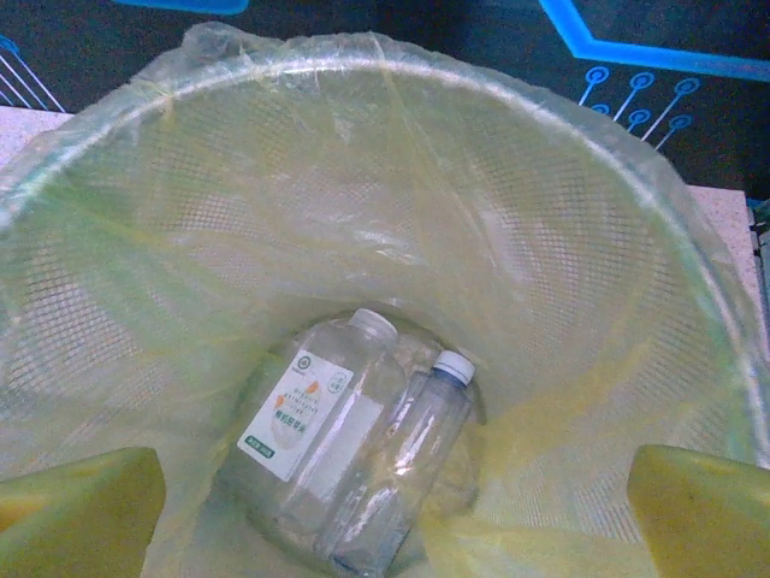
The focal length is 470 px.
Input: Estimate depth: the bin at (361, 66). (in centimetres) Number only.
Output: 17.7
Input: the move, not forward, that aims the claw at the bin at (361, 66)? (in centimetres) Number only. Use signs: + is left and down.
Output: 1.2, -7.1
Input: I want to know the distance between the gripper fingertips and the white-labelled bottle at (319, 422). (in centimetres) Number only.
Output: 25.3
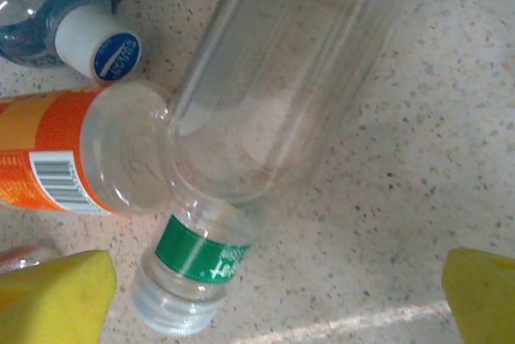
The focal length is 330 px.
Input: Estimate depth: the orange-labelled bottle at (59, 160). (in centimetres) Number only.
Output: 12.3
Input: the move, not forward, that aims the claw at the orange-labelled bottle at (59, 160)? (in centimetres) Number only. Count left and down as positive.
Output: 8.1, -1.2
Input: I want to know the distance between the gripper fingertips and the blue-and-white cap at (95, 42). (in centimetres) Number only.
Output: 11.7
